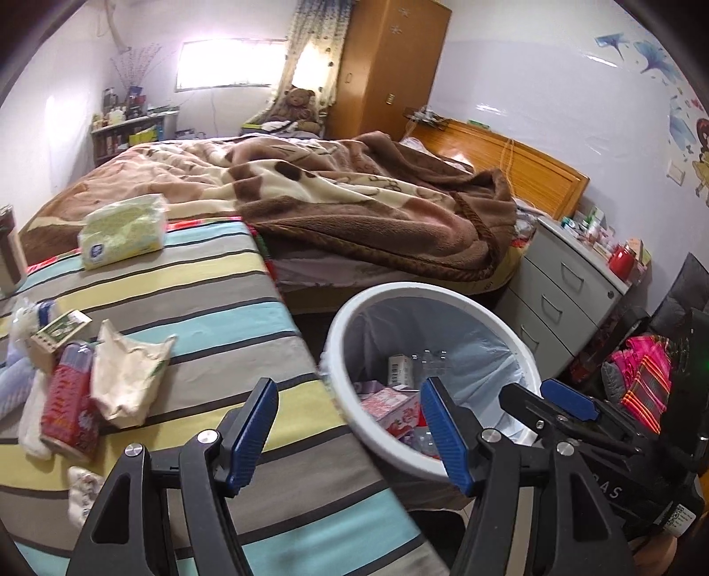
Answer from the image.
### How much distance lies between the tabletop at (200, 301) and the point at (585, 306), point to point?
around 96.0 centimetres

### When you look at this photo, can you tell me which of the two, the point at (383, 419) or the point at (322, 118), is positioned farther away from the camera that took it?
the point at (322, 118)

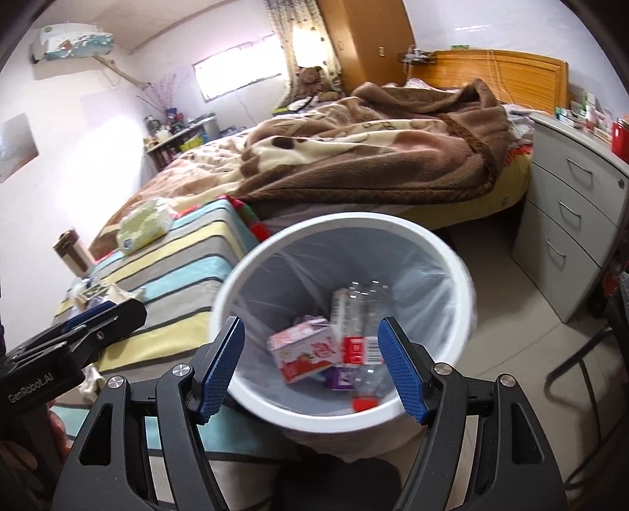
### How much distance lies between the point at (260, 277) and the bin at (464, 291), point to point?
around 21.7 centimetres

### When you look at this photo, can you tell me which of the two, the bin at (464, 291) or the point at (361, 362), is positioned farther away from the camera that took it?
the point at (361, 362)

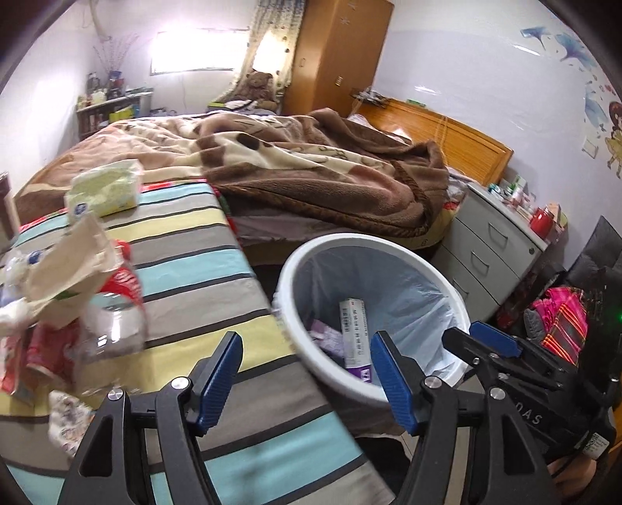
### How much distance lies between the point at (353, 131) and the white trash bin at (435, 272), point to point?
around 89.7 centimetres

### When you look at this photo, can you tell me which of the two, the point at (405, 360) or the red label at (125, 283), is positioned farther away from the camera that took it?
the red label at (125, 283)

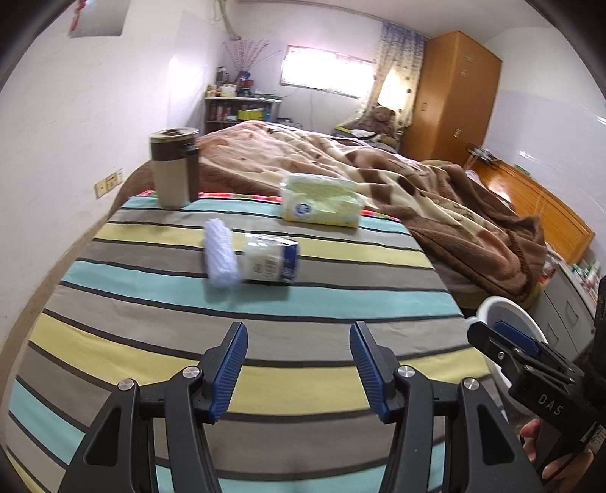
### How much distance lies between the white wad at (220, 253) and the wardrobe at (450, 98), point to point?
around 223.8 centimetres

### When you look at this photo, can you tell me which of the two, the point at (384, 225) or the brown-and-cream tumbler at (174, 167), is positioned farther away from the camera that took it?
the point at (384, 225)

